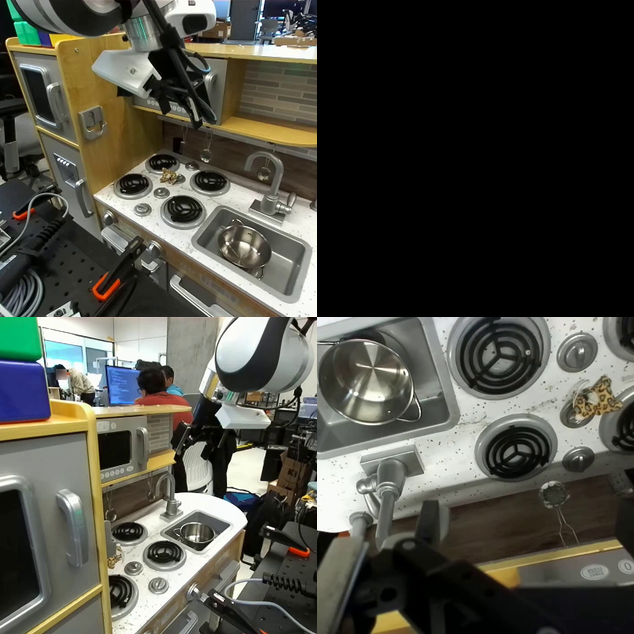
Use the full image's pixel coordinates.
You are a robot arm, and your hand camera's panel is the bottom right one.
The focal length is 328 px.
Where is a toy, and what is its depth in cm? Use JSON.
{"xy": [597, 399], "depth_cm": 48.0}
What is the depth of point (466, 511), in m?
0.597
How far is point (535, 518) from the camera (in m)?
0.559
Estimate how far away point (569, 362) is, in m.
0.443
